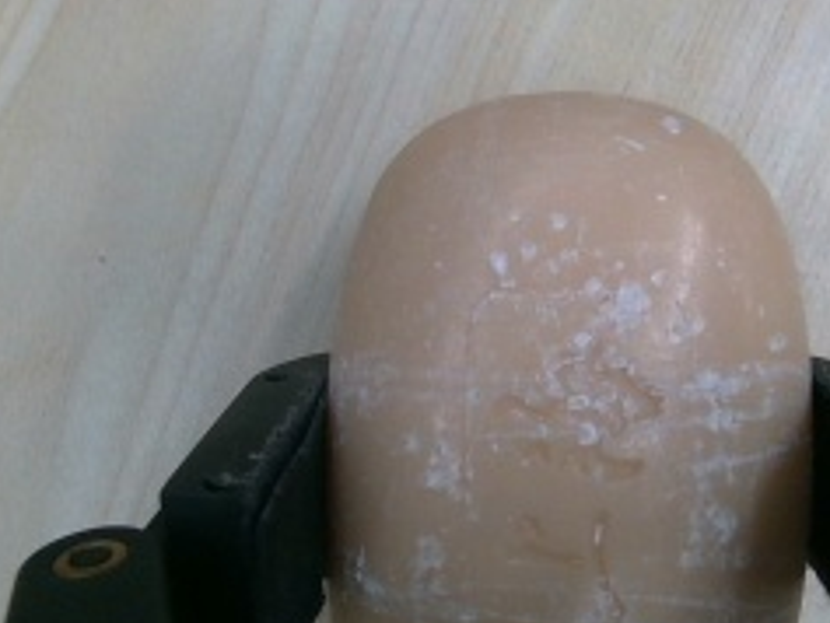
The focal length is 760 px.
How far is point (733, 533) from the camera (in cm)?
7.8
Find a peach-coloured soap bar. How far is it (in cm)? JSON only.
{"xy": [569, 379], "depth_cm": 7.5}
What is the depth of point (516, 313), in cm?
7.6
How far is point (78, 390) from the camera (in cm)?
12.4
